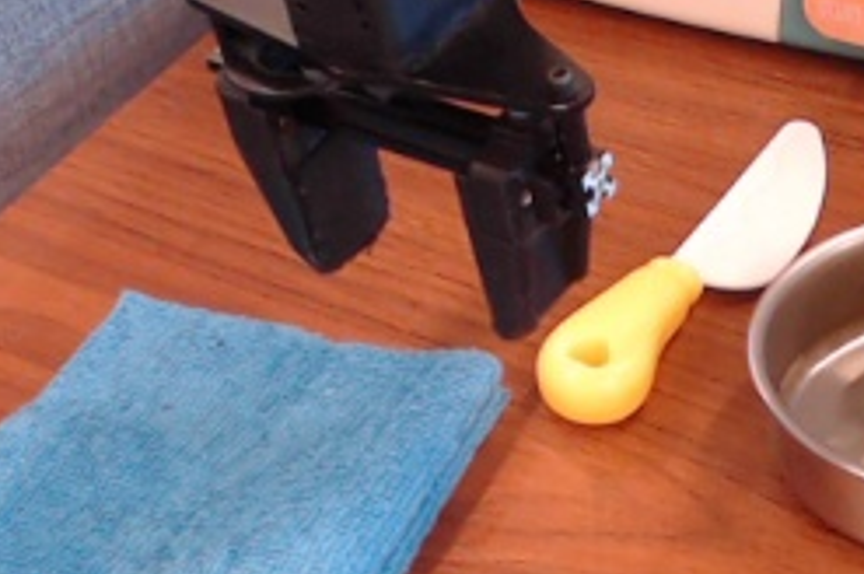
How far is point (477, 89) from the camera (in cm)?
41.4
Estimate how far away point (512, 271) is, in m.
0.438
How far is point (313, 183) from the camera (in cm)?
47.1
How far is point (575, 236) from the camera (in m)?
0.458
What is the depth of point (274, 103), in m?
0.452
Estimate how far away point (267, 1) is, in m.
0.443
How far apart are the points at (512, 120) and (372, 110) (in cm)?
3.8
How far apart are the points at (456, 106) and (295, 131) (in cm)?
4.3
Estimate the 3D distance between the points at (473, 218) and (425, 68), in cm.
3.2
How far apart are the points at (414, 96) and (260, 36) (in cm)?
3.3
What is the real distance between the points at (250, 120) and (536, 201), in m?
0.071
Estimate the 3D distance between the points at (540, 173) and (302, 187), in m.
0.070
